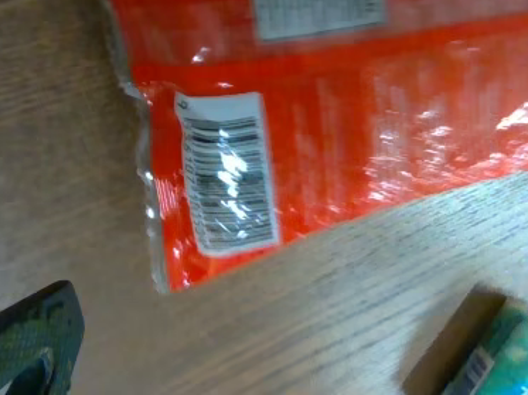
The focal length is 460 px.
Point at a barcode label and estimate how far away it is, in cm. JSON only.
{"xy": [221, 121], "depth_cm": 10.1}
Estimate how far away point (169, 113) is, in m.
0.102
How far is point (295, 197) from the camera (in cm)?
11.3
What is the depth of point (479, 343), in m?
0.227
